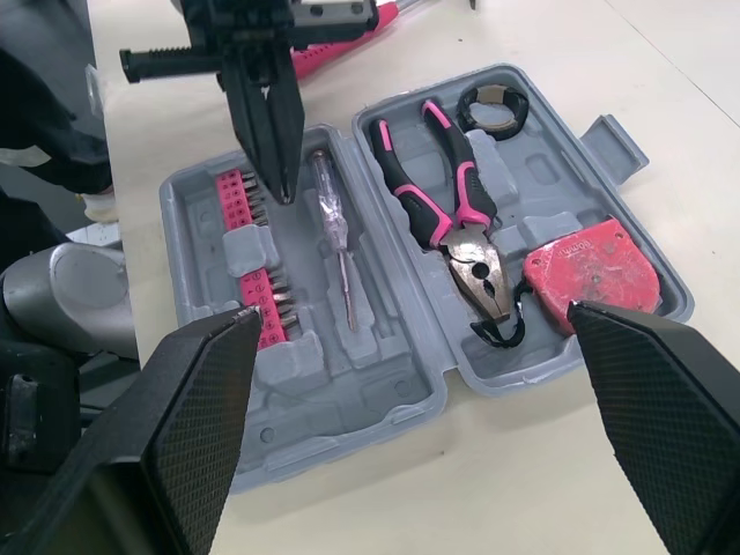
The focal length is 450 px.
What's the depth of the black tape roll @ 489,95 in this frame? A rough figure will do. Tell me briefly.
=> It's about 295 mm away.
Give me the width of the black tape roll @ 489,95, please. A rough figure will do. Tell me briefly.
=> About 43 mm.
